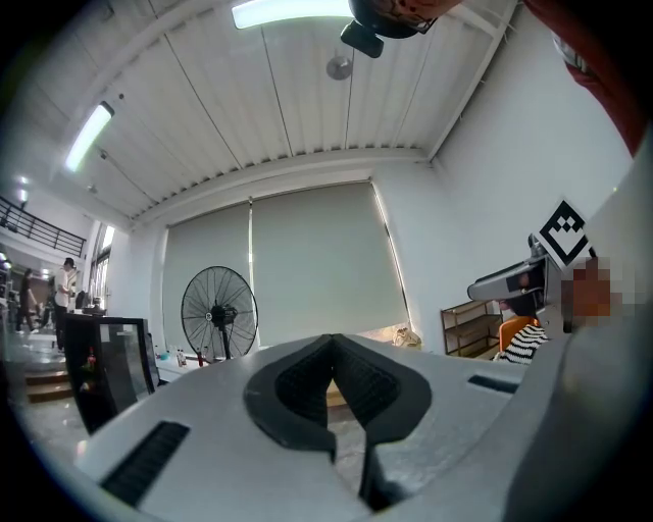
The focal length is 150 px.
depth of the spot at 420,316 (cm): 144
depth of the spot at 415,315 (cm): 152
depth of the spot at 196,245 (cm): 188
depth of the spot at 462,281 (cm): 152
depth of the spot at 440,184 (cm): 189
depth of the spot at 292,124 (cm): 140
